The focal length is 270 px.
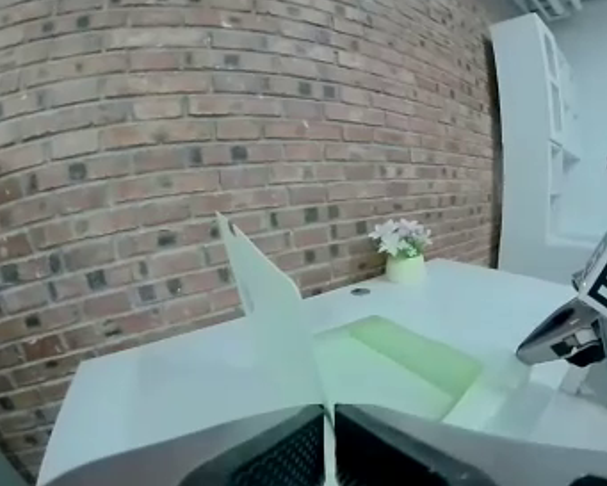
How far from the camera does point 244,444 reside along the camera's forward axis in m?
0.07

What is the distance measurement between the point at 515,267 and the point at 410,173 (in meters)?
0.83

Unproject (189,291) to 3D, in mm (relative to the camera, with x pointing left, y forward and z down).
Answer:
(273, 615, 111)

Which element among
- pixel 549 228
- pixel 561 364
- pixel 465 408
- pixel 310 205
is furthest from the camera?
pixel 549 228

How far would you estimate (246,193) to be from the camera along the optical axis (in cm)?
65.7

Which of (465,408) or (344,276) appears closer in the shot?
(465,408)

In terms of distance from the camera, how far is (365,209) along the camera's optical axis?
83.9cm

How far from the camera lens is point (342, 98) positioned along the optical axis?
0.75m

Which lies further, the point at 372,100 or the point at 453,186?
the point at 453,186

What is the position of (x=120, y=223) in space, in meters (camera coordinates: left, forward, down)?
(0.396, 0.531, -0.049)

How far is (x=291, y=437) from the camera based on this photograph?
7.6cm

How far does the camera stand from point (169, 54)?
1.736ft

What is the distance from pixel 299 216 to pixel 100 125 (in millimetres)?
519

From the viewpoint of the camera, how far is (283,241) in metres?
0.72

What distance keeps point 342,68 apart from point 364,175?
0.33 meters

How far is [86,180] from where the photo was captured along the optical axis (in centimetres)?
48.7

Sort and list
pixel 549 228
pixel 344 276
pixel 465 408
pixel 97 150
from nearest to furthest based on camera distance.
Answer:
pixel 465 408 → pixel 97 150 → pixel 344 276 → pixel 549 228

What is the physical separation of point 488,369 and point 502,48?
1559 mm

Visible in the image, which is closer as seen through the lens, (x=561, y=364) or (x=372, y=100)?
(x=561, y=364)

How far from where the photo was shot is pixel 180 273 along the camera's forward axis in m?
0.60

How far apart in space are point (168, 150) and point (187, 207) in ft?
0.44

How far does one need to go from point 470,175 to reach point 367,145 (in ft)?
2.15

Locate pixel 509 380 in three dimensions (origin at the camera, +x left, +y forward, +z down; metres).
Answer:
(-0.246, 0.241, 0.162)
